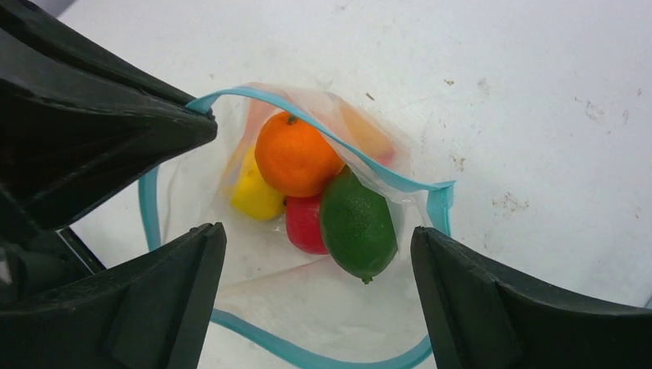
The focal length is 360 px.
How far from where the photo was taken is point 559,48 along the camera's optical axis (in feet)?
1.352

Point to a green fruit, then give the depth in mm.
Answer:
(358,225), 259 mm

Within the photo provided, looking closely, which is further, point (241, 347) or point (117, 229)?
point (117, 229)

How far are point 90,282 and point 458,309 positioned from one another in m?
0.096

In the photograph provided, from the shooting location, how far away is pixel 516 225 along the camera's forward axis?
0.373 metres

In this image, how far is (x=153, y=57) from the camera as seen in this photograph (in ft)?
1.469

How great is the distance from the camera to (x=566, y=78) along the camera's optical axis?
40.4 centimetres

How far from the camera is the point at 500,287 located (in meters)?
0.081

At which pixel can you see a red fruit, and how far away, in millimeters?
(305, 225), 313 millimeters

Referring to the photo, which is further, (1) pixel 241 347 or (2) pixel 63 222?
(1) pixel 241 347

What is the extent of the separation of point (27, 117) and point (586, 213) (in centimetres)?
45.1

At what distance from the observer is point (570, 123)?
1.286ft

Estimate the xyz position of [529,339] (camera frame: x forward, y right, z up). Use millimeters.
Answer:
(66, 38, -29)

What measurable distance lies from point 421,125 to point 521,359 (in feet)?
1.170

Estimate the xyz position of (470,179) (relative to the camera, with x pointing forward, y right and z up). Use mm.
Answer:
(387, 157, 5)

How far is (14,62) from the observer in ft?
0.282

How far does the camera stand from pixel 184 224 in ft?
1.307

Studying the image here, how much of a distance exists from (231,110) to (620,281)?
45.1cm

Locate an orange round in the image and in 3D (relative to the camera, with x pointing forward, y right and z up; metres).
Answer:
(294, 154), at (0.268, -0.023, 0.023)

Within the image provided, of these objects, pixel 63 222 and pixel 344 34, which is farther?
pixel 344 34
